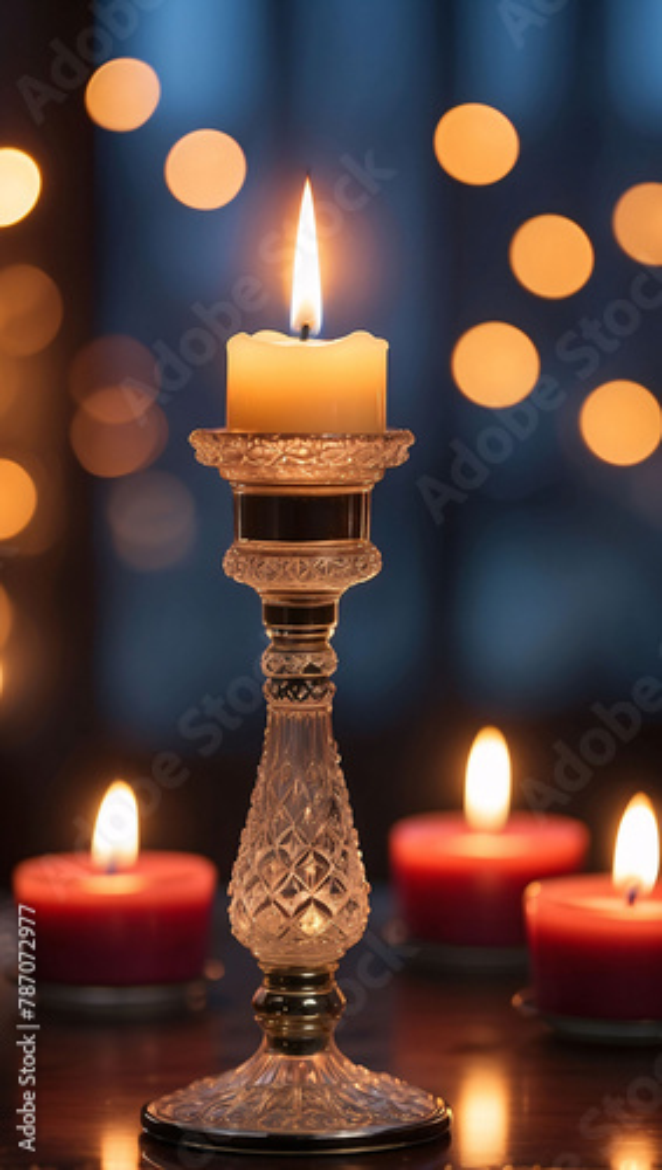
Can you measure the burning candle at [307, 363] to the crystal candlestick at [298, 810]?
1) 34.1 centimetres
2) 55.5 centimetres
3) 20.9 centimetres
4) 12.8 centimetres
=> 4
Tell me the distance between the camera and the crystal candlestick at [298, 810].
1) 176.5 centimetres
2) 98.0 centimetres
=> 2
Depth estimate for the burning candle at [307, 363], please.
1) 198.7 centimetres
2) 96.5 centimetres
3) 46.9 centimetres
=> 2
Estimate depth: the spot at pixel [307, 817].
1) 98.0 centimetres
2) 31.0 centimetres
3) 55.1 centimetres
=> 1
